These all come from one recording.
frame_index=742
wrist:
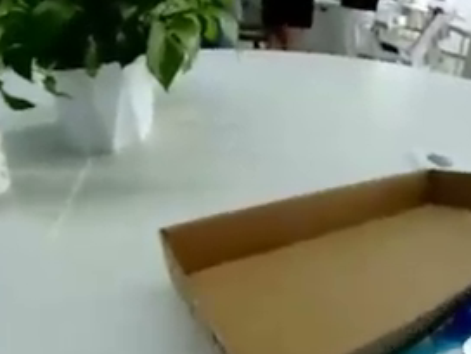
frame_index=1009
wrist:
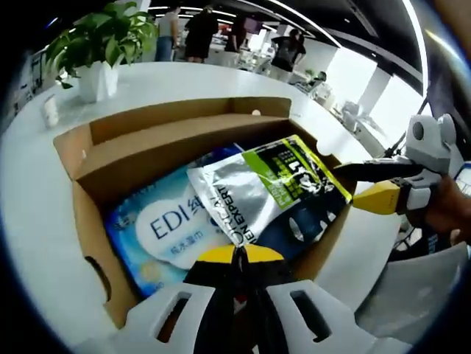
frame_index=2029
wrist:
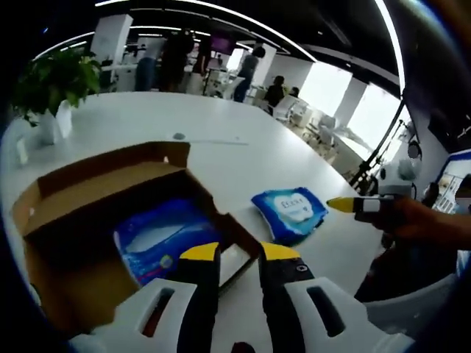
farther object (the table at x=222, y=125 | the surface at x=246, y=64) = surface at x=246, y=64
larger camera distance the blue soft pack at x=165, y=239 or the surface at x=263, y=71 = surface at x=263, y=71
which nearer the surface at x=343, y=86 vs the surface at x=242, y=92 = surface at x=242, y=92
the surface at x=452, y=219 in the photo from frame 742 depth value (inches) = 11.8
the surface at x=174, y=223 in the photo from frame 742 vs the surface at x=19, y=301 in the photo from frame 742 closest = surface at x=19, y=301 in the photo from frame 742
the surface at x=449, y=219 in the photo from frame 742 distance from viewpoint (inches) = 11.9
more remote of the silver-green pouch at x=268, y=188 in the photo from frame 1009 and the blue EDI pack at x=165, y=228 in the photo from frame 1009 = silver-green pouch
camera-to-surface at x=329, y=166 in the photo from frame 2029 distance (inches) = 27.2
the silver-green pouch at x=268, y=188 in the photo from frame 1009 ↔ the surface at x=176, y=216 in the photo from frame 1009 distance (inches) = 3.5
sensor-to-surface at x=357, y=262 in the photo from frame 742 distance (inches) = 9.8
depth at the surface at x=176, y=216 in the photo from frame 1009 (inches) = 5.0
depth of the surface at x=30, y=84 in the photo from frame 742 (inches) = 31.3
